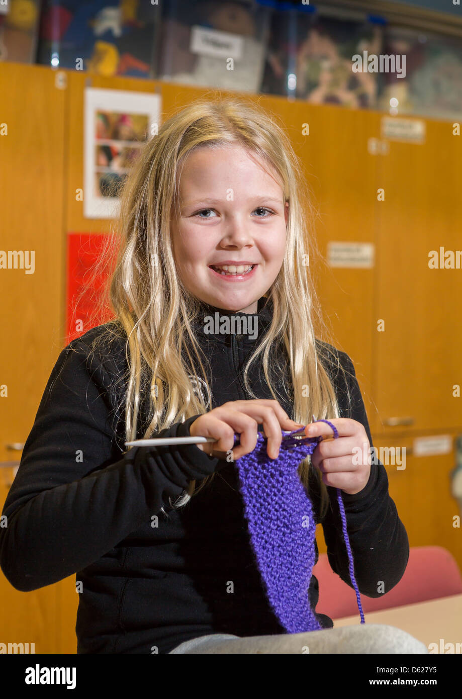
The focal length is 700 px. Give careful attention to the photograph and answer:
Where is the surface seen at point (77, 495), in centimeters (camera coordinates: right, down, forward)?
(-19, 18, 87)

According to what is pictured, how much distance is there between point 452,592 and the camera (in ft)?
5.19

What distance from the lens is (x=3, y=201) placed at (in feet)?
6.33

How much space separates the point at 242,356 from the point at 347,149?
1.51 metres

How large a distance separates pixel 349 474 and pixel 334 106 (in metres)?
1.79

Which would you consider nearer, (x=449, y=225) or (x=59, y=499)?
(x=59, y=499)

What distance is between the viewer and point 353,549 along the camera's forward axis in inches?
40.7

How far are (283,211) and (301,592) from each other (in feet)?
1.91

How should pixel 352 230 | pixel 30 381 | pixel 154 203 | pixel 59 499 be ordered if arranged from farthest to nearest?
pixel 352 230 > pixel 30 381 > pixel 154 203 > pixel 59 499

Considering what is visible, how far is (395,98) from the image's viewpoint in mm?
2775

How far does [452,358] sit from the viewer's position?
8.77 ft

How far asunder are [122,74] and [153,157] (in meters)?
1.27

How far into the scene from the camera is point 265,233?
1.06 metres

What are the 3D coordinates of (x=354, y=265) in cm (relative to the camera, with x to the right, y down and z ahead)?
(43, -29, 244)

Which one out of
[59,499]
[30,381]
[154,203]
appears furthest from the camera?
[30,381]

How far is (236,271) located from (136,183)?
25 centimetres

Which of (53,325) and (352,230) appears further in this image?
(352,230)

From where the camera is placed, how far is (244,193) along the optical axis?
1.04 m

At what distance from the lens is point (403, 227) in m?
2.54

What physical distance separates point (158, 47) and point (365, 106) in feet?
2.84

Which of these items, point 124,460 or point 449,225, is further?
point 449,225

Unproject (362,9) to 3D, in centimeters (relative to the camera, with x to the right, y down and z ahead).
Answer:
(48, -125, 257)

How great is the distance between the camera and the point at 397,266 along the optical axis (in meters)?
2.53
